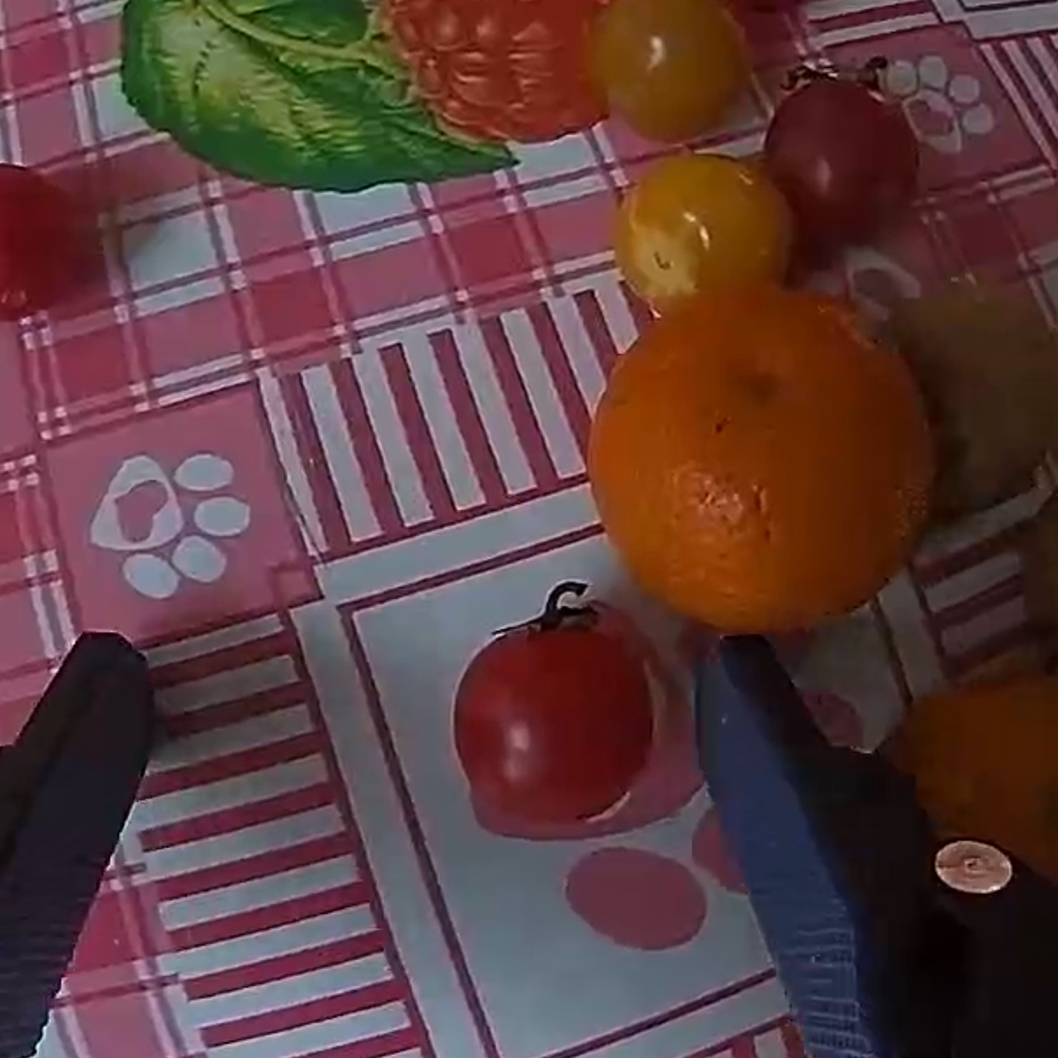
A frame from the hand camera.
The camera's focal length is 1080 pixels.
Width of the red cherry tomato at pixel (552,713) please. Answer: approximately 2.3 cm
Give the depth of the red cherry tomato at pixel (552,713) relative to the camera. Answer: approximately 10.6 cm
